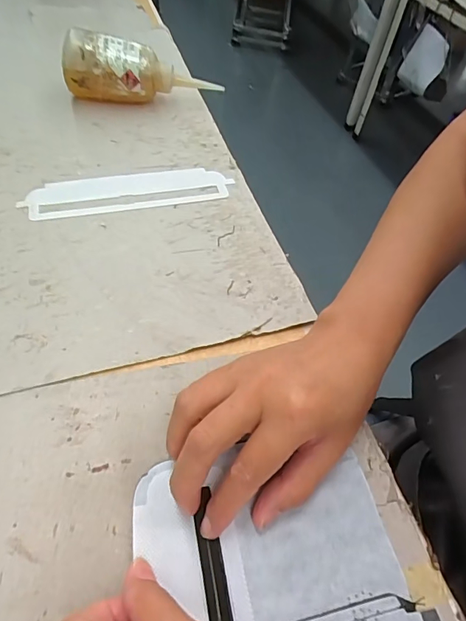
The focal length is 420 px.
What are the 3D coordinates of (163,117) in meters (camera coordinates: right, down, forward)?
(-0.078, -0.216, 0.473)

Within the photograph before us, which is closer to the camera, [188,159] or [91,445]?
[91,445]

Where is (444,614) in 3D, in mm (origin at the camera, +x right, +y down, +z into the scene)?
(106, 152, 214)

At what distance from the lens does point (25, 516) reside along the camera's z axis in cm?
22.9

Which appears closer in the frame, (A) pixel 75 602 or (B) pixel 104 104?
(A) pixel 75 602

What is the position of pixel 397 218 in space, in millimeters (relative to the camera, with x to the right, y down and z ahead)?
(123, -69, 316)

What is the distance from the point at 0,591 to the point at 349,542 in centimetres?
17.8

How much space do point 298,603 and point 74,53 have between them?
51.3 cm

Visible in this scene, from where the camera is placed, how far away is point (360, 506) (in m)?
0.241

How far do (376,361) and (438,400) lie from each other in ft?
0.208

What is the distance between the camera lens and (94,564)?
21.8 centimetres

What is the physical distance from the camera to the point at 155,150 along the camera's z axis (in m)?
0.435

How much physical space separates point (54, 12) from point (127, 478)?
2.198ft

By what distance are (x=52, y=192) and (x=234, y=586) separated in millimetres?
340

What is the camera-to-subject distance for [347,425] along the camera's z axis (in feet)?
0.760

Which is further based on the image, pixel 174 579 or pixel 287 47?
pixel 287 47

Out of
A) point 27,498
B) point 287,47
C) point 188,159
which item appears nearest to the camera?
point 27,498

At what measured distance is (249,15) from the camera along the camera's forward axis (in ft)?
6.535

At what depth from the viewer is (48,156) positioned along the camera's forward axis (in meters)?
0.409

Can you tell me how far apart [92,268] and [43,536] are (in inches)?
7.37

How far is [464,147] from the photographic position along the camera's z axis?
313 millimetres

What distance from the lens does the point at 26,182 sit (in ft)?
1.274

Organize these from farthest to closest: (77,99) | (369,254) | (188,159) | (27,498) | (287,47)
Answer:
(287,47) > (77,99) > (188,159) > (369,254) > (27,498)
